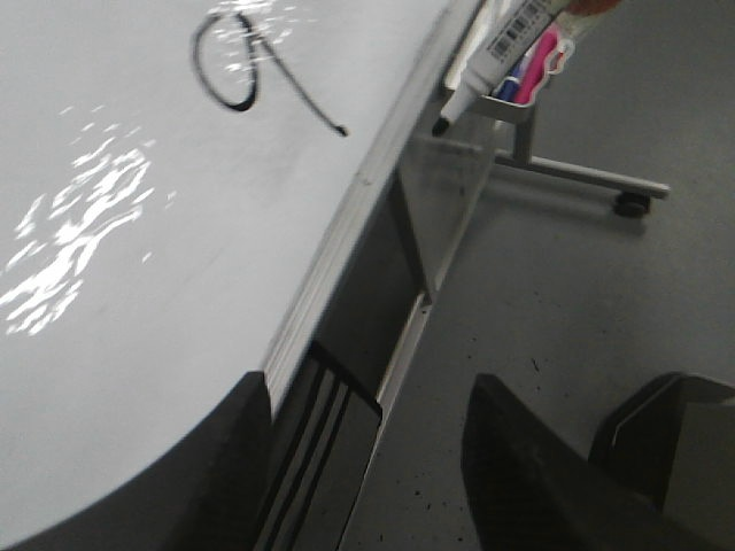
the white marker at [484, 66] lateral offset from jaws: Right by 0.043 metres
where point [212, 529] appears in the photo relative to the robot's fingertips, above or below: Below
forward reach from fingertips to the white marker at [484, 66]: 0.114 metres
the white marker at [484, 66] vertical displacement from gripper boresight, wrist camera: Up by 0.063 metres
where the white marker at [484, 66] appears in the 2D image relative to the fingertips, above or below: Above
